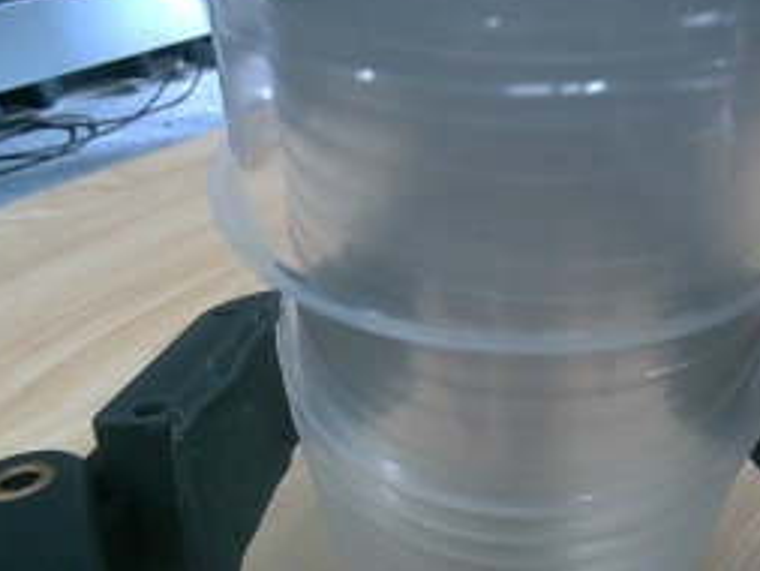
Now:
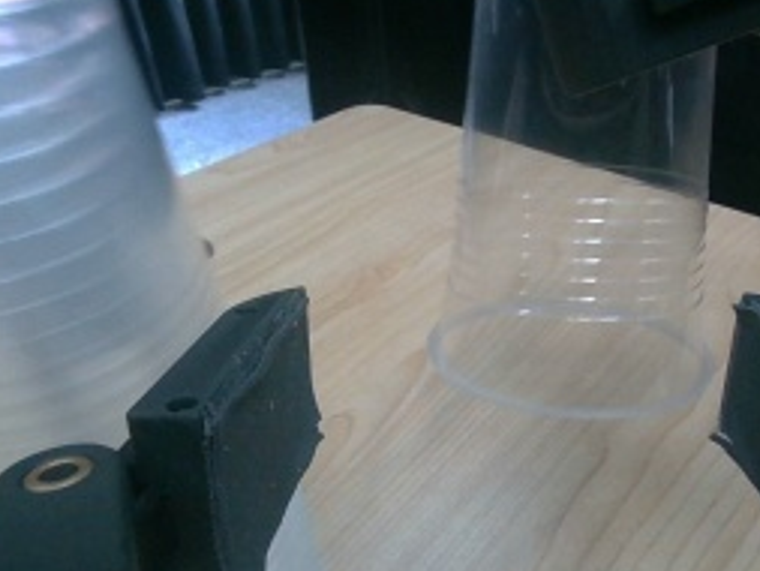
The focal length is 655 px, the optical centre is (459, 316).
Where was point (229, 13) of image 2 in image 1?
out of view
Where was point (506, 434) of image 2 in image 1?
out of view
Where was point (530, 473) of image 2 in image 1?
out of view
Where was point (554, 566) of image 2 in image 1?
out of view
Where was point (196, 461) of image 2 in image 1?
on the gripper
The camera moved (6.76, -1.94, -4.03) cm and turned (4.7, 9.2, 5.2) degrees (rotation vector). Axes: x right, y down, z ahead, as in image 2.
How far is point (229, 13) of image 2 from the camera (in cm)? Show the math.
Same point in image 1: out of view, so can't triangulate
Depth by eye ≈ 220.8 cm
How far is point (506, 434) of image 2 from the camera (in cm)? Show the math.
Same point in image 1: out of view, so can't triangulate
Depth by eye ≈ 26.2 cm
